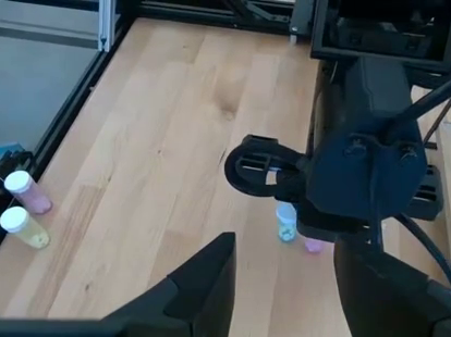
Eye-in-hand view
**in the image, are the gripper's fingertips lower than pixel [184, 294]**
No.

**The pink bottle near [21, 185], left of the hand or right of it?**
Left.

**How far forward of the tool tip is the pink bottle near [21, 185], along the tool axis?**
10.6 inches.

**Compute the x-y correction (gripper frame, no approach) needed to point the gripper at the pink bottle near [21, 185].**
10.6 inches left; 3.0 inches down.

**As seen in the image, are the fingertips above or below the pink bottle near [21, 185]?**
Below.

